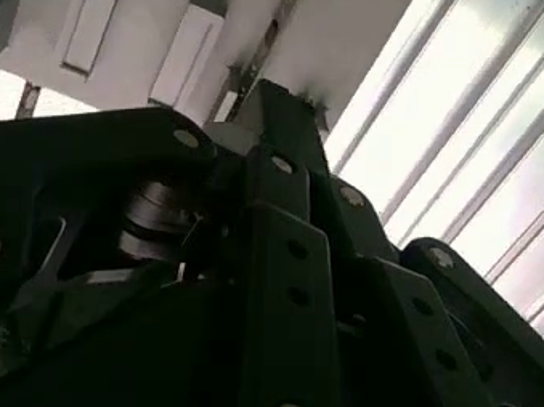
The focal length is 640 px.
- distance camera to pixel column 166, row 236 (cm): 11.4
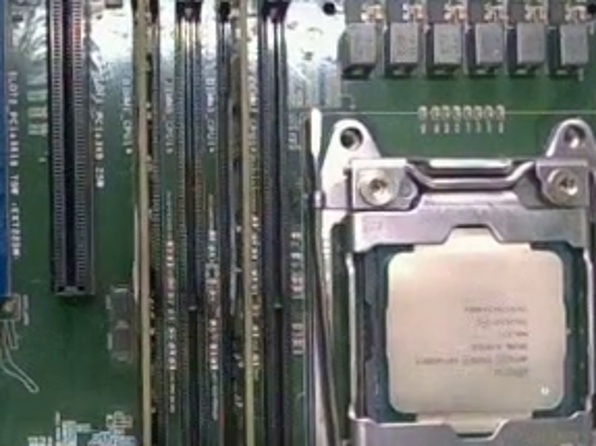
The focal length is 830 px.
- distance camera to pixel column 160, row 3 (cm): 19.9
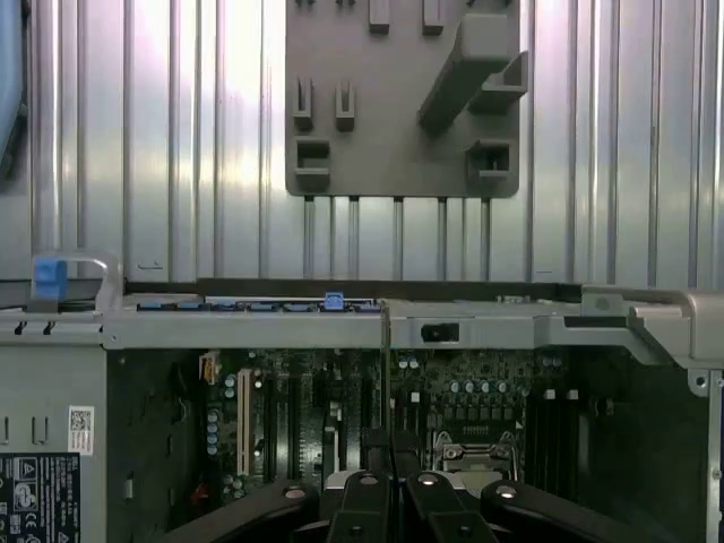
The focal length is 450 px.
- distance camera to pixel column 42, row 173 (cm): 38.7
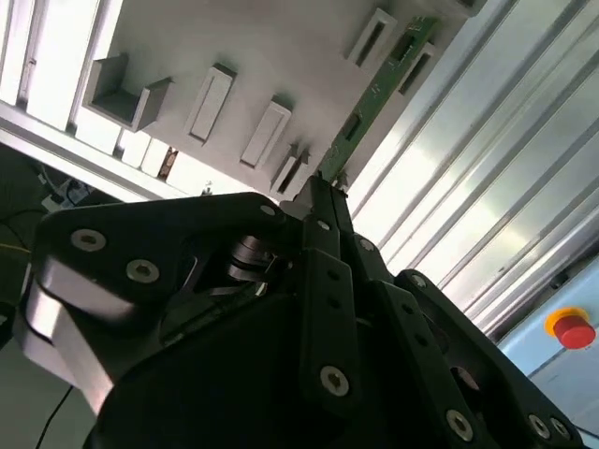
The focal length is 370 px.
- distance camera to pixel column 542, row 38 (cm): 25.6
